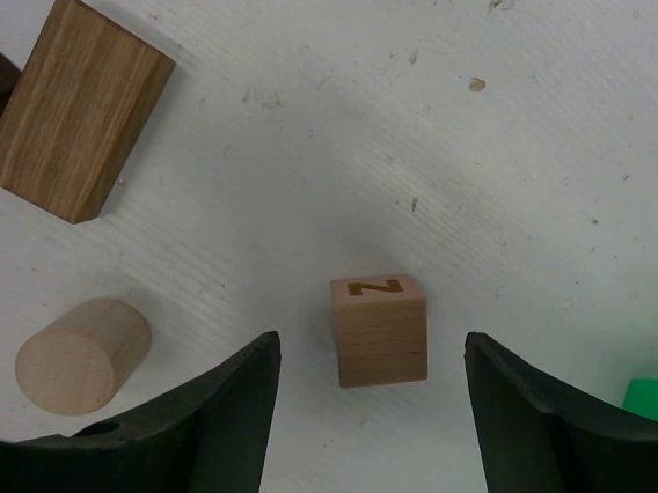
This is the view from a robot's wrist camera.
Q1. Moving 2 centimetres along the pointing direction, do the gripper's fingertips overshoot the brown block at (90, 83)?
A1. No.

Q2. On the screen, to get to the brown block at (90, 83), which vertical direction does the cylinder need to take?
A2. up

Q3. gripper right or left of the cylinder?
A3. right

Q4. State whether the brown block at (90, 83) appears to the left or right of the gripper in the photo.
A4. left

